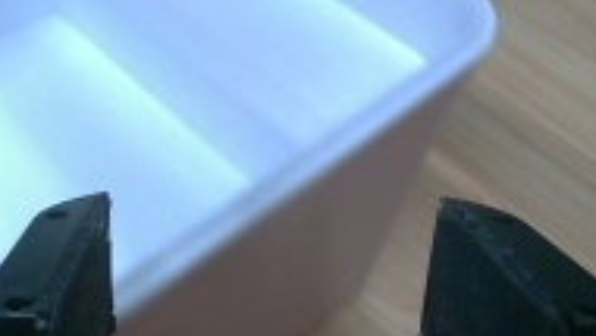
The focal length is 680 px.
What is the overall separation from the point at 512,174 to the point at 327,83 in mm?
160

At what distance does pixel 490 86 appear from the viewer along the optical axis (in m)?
0.377

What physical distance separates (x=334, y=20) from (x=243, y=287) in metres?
0.098

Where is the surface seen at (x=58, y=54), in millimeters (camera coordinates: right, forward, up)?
(-79, 219, 37)

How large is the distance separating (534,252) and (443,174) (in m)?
0.247

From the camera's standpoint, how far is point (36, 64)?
0.704ft

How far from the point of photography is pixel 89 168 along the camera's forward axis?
0.638 ft

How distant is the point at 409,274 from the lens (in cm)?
29.1

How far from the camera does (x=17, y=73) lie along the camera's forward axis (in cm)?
21.1

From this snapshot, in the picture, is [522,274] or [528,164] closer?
[522,274]

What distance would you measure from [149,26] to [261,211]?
9.2cm

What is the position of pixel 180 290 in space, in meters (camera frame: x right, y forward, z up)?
(-0.023, 0.131, -0.024)

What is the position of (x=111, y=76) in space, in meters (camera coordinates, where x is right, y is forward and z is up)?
(-0.061, 0.218, 0.029)

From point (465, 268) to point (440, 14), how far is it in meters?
0.130

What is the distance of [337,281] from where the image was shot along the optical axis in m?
0.237

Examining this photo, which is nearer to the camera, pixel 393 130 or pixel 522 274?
pixel 522 274

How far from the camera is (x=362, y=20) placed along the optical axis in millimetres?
226

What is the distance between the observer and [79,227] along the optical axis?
0.086 meters

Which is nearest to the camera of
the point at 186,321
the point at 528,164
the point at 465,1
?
the point at 186,321

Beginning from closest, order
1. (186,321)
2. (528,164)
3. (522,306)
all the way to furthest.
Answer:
(522,306) → (186,321) → (528,164)

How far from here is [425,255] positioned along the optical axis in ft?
0.980

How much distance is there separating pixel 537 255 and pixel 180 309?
7.9 cm
